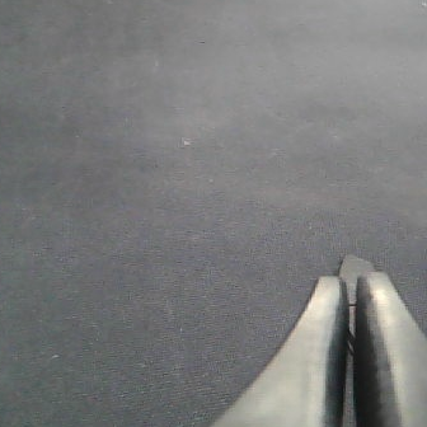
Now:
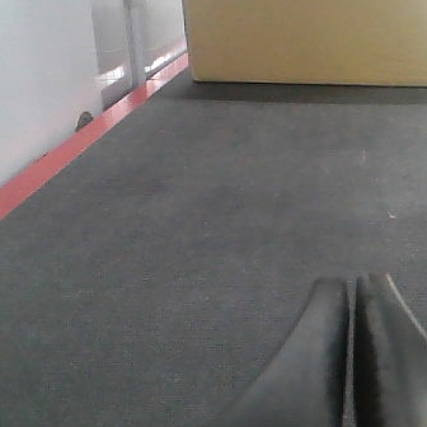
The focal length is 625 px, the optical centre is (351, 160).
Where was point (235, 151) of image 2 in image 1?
[8, 56]
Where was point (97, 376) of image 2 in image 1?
out of view
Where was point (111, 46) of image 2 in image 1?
out of view
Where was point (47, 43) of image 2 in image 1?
out of view
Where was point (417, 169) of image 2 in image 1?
[211, 81]
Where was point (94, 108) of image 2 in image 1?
out of view
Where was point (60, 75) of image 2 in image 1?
out of view
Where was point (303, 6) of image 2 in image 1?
out of view
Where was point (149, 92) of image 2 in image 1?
out of view
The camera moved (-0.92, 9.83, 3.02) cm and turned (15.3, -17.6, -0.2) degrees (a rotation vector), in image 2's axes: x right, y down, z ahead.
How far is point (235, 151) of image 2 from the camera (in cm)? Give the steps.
Match in image 1: (8, 56)
Lens distortion: small
Corrected for the turn = (8, 56) rotated by (-15.3, 17.6, 0.2) degrees = (230, 227)
Parallax in y = 227 - 151 = 76 px
Pixels from centre = 227 - 160 = 67 px
Depth = (focal length × move down - pixels from centre × move ahead) / parallax = (625 × 9.83 - 67 × 3.02) / 76 = (6143.75 - 202.34) / 76 = 5941.41 / 76 = 78.2 cm
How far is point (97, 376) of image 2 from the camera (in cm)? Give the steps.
Match in image 1: out of view, so can't triangulate
Estimated depth ≈ 38.7 cm
